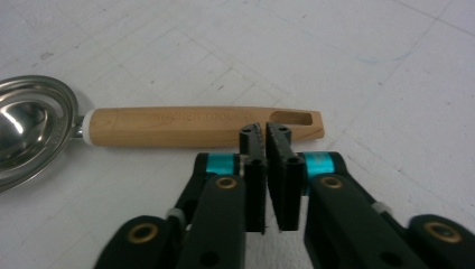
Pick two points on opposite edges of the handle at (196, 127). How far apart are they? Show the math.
True size ≈ 12.1 cm
Endpoints: (82, 127), (323, 127)
Apparent size = 323 - 82 = 241 px
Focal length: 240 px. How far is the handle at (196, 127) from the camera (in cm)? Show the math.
Depth = focal length * true size / apparent size = 240 * 12.1 / 241 = 12.0 cm
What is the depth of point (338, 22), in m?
0.177
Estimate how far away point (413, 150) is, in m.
0.130
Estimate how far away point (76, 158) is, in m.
0.133
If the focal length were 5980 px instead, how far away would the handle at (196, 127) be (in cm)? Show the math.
Depth = focal length * true size / apparent size = 5980 * 12.1 / 241 = 300.2 cm
